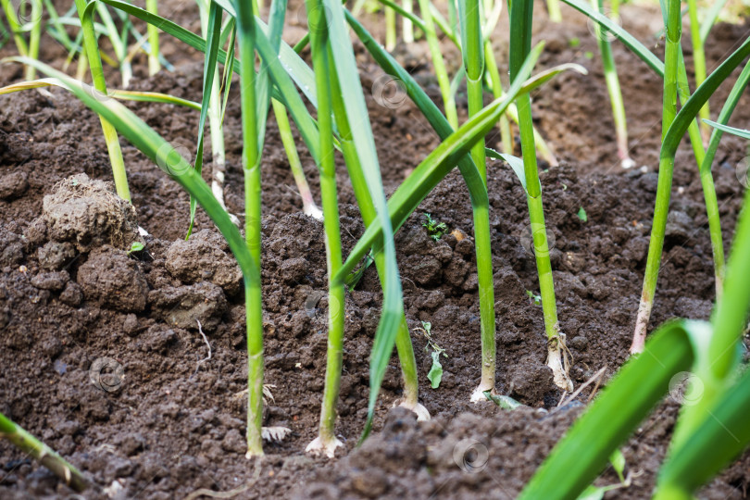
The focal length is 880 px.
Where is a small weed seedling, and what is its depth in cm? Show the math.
Position in the image: (435, 356)
Endpoints: (427, 321), (438, 386)
Size in pixels = √((438 − 427)² + (386 − 321)²) = 66 px
True size ≈ 5.1 cm
Depth = focal length × true size ÷ size in pixels = 880 × 5.1 ÷ 66 = 68.0 cm
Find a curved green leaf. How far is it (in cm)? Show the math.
Position in the image: (156, 156)
Endpoints: (8, 57), (258, 276)
Size in pixels = √((258 − 8)² + (276 − 57)²) = 332 px
True size ≈ 19.4 cm
Depth = focal length × true size ÷ size in pixels = 880 × 19.4 ÷ 332 = 51.4 cm
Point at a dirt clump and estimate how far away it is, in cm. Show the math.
Position in the image: (88, 215)
Endpoints: (43, 205), (137, 227)
Size in pixels = √((137 − 43)² + (227 − 205)²) = 97 px
True size ≈ 7.4 cm
Depth = focal length × true size ÷ size in pixels = 880 × 7.4 ÷ 97 = 67.1 cm
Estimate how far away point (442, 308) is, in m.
0.728
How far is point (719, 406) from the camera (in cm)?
40.2
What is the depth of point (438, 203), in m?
0.784
